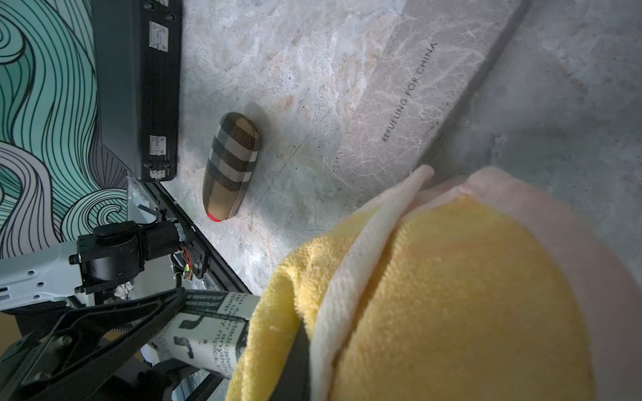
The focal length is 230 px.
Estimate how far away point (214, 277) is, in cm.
43.1
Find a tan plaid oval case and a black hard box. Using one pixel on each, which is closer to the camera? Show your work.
Tan plaid oval case: pixel (230, 166), depth ≈ 30.0 cm
Black hard box: pixel (139, 87), depth ≈ 36.9 cm
Comparison: 30.0 < 36.9
Closer to the camera: tan plaid oval case
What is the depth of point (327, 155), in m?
0.250
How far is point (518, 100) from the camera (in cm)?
15.7
